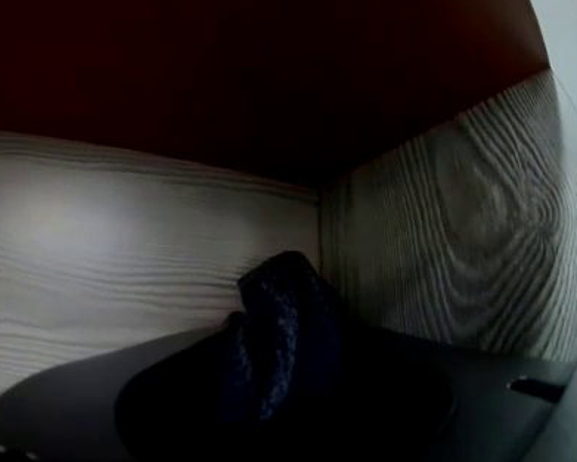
### How far apart are the spot at pixel (x=363, y=276) and the spot at pixel (x=413, y=242) in real space, point to point? Measure in cm.
3.3 centimetres

### Estimate the real-world distance between the spot at pixel (x=437, y=291) and the spot at pixel (x=167, y=174). Measure in cm.
13.5 centimetres

### How far away does the spot at pixel (x=167, y=174) sit from the point where this was shot? Measure in cm.
10.6 centimetres

